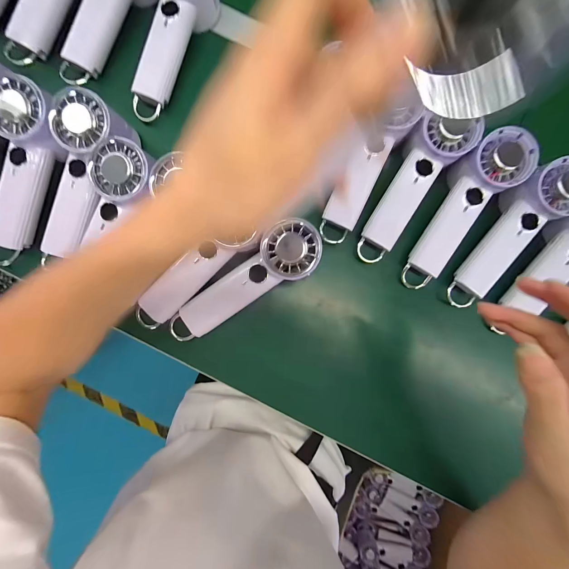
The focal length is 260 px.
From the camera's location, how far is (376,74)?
0.307ft

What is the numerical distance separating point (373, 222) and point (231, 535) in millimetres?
336

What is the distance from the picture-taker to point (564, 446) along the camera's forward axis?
0.520 ft

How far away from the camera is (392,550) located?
0.956m

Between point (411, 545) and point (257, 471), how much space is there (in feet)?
3.495

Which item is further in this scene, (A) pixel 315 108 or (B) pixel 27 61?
(B) pixel 27 61

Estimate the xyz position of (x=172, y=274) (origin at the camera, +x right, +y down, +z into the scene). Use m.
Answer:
(-0.121, -0.011, 0.285)

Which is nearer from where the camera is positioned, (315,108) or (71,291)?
(315,108)

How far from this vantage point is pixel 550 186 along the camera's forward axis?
0.286 metres

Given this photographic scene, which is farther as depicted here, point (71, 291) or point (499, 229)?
point (499, 229)

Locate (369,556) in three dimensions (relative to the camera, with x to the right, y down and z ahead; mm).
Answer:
(285, 911, 885)

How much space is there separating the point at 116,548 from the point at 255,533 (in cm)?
11.3

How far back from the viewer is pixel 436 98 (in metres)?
0.104

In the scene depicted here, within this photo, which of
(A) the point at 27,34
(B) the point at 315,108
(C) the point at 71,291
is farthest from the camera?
(A) the point at 27,34

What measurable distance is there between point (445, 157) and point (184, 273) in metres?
0.314

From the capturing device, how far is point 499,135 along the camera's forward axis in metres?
0.285

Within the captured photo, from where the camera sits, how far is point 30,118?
0.891ft

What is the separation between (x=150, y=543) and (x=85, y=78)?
0.496m

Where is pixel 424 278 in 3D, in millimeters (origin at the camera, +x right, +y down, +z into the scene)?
(173, -8, 326)

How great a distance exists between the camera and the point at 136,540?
19.2 centimetres

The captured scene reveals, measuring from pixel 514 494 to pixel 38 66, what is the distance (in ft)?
2.290

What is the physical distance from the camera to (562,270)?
0.305m

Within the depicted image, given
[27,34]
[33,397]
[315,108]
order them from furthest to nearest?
1. [27,34]
2. [33,397]
3. [315,108]
